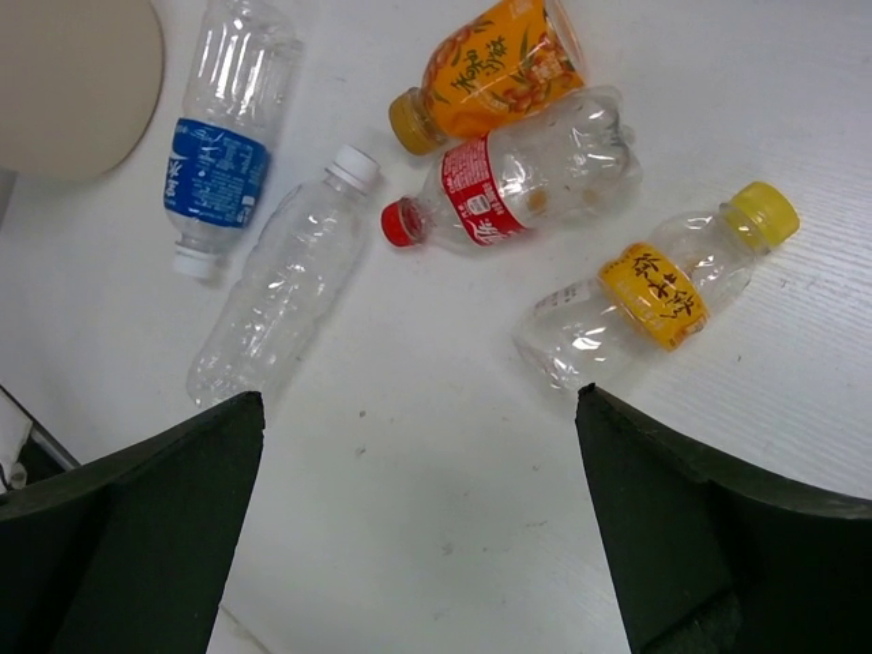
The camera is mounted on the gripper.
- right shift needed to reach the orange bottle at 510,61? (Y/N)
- Y
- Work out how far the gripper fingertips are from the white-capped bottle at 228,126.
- 35 cm
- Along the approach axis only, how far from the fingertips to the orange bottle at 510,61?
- 21 cm
